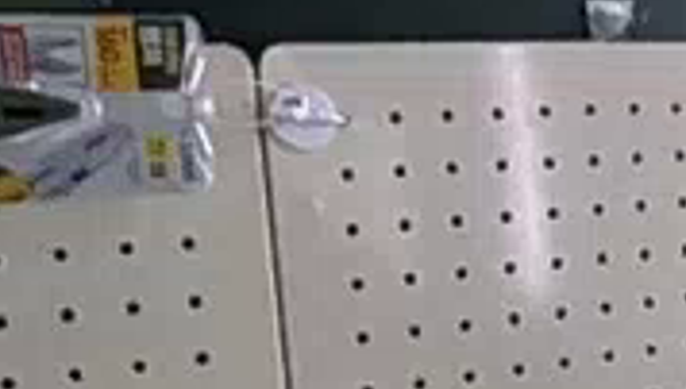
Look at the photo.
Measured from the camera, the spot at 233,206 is 44.0 cm away.
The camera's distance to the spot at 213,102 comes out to 44.3 cm.
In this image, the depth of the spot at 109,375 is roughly 42.5 cm.
